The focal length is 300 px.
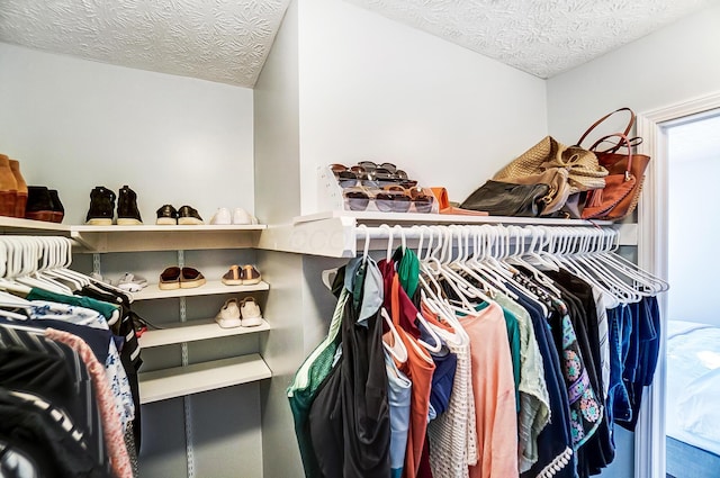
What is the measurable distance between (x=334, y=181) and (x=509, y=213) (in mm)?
664

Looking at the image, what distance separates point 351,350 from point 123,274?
4.23 ft

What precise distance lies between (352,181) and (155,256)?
44.5 inches

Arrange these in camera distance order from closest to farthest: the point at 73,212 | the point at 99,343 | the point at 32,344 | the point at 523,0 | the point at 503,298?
the point at 32,344, the point at 99,343, the point at 503,298, the point at 523,0, the point at 73,212

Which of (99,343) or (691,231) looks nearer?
(99,343)

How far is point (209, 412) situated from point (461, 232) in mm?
1526

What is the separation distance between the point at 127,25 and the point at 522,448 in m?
1.84

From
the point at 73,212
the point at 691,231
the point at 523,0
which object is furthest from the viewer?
the point at 691,231

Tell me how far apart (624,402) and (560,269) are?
514 mm

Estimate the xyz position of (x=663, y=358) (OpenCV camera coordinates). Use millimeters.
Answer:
(1278, 502, 1284)

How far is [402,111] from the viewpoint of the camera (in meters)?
1.14

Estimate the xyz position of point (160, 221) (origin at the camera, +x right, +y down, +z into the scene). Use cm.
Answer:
(-84, -8, 129)

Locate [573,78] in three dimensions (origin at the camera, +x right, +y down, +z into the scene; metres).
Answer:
(1.05, -0.79, 1.50)

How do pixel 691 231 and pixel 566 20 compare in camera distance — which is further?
pixel 691 231

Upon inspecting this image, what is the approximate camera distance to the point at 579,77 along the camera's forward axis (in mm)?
1480

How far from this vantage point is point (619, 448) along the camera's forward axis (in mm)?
1366

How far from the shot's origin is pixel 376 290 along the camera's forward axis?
0.66 metres

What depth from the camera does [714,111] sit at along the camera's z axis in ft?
3.64

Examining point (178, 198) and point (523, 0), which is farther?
point (178, 198)

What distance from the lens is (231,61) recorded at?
1.37 metres

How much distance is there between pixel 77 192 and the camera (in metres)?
1.32

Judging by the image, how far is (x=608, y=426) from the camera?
0.94 meters

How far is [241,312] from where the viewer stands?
4.66ft
